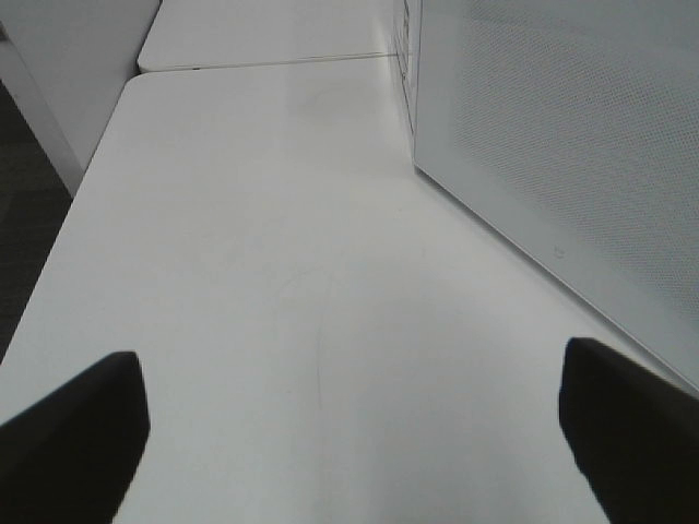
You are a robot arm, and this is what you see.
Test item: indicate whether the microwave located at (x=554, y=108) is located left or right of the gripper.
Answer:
right
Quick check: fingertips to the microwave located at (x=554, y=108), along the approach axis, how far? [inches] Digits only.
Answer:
9.9
